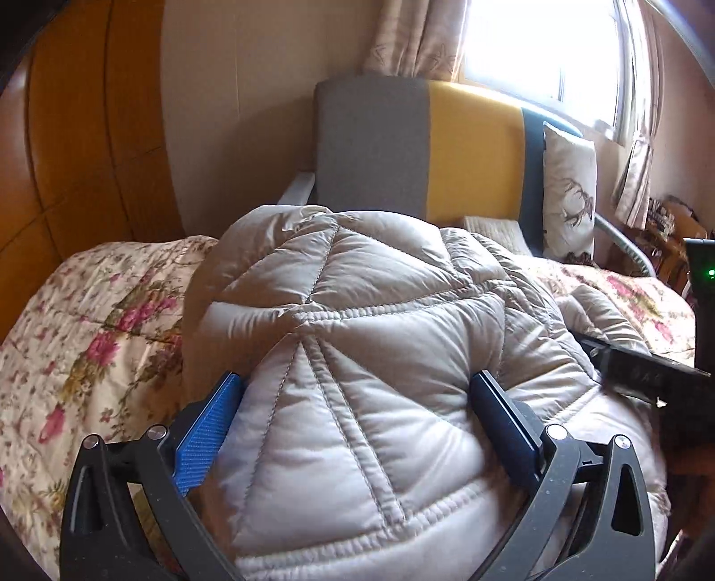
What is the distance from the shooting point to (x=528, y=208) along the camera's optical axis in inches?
35.35

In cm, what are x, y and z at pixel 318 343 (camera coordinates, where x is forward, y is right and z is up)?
(10.4, -1.6, -1.8)

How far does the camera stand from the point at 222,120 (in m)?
0.945

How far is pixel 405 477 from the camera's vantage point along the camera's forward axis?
0.238 ft

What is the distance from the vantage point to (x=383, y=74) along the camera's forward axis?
80.8 cm

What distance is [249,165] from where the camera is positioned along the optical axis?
108.4 cm

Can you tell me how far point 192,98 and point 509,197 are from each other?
57.06 inches

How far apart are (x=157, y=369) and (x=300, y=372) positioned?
0.666 feet

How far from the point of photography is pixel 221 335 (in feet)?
0.374

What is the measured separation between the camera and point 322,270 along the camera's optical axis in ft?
0.425

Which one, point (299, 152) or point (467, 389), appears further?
point (299, 152)

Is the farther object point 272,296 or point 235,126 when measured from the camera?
point 235,126

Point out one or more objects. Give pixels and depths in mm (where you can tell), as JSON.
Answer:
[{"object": "headboard", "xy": [402, 147], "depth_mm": 821}, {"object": "puffy grey jacket", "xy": [358, 358], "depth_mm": 102}, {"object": "wardrobe", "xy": [81, 133]}]

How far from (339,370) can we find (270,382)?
0.089 feet

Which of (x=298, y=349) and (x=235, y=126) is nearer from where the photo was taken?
(x=298, y=349)

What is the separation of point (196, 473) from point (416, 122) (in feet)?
3.278

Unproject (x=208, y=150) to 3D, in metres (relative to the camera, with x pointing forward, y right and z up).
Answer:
(1.024, -0.714, 0.691)

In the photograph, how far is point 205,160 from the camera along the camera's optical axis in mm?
1050
